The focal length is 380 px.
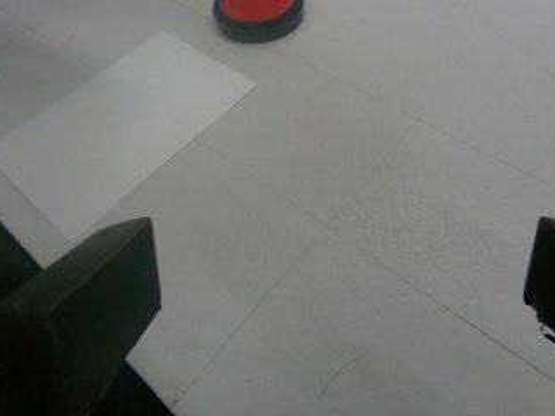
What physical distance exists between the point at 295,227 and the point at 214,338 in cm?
6.6

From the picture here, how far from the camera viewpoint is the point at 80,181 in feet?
0.760

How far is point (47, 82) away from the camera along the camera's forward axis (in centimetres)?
28.3

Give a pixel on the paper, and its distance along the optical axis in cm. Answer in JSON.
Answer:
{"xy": [118, 130], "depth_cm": 24.9}

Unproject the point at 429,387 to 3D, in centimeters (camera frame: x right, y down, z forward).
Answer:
(6.3, 7.4, 15.1)

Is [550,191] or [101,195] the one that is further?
[101,195]

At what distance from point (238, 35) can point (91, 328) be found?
25.8cm

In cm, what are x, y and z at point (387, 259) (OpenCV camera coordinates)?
(5.4, 2.5, 18.1)

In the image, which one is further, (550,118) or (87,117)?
(87,117)

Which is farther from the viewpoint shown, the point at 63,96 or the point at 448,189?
the point at 63,96

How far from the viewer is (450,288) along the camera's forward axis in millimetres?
170

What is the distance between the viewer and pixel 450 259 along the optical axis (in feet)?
0.579

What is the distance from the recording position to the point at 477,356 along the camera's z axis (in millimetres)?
154

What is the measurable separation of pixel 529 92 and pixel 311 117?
0.450ft

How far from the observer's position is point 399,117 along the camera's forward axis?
0.739 feet

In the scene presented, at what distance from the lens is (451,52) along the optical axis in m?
0.248

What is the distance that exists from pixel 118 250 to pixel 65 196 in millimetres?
187

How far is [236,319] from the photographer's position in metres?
0.177
